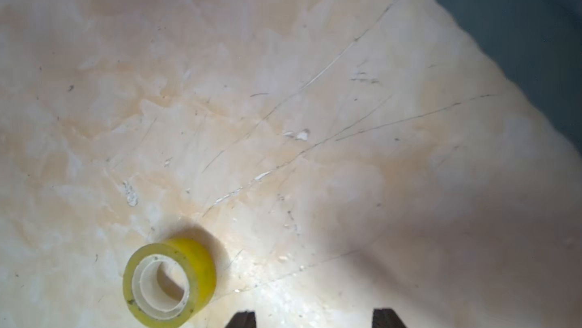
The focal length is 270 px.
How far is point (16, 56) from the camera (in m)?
0.199
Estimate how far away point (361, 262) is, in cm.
14.8
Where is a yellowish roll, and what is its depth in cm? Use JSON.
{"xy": [168, 281], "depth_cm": 16.9}
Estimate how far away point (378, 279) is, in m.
0.146
